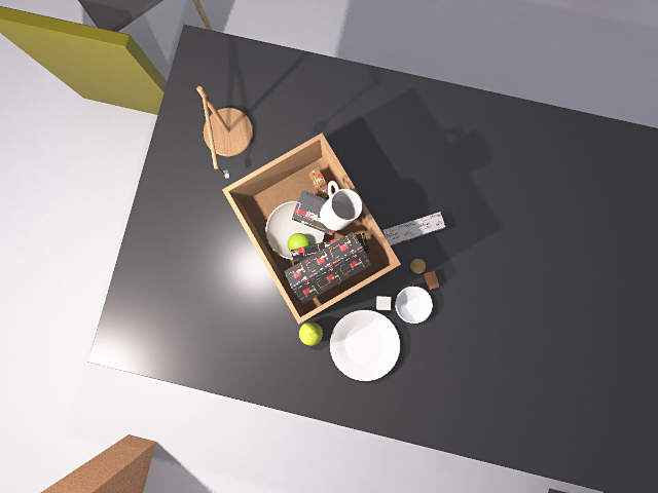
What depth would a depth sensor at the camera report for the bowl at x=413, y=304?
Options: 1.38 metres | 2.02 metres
1.38 metres
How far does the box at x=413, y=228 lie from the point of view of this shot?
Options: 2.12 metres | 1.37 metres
1.37 metres
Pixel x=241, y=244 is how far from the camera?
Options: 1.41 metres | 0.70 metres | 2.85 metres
1.41 metres
